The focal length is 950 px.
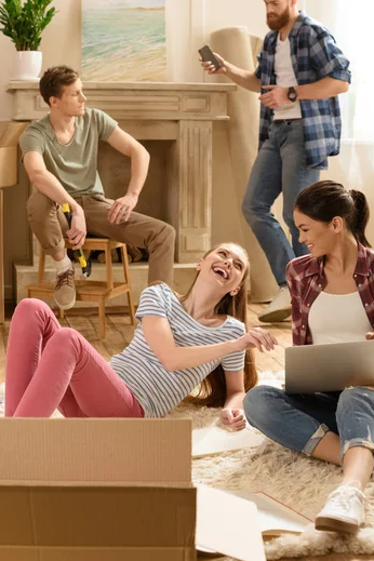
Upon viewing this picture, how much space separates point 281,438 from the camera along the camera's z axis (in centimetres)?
255

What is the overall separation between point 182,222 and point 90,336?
111cm

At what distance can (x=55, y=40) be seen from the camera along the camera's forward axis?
5165mm

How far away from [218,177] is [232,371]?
2771 mm

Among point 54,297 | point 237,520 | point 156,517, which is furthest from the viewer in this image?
point 54,297

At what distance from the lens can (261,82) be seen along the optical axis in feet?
15.5

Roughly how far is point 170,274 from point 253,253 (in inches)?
43.6

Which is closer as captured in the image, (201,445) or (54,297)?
(201,445)

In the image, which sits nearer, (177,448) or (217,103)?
(177,448)

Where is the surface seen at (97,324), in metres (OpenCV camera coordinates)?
(-0.43, 0.22, 4.61)

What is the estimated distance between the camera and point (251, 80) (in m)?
4.79

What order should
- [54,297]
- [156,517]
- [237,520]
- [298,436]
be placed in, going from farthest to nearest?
[54,297] → [298,436] → [237,520] → [156,517]

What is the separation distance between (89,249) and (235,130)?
137cm

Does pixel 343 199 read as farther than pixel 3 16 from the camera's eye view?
No

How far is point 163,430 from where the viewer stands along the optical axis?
1.41m

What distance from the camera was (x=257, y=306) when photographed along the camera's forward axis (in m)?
5.22

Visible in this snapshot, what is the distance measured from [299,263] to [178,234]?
2.55m

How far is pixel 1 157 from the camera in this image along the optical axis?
4.71 metres

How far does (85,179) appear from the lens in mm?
4604

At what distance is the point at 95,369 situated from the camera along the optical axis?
93.4 inches

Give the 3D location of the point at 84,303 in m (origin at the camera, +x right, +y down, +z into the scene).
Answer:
(-0.54, 0.12, 4.97)

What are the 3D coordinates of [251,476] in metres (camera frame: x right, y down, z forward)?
(0.17, 0.51, 2.46)

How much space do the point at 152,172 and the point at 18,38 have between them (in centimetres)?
110
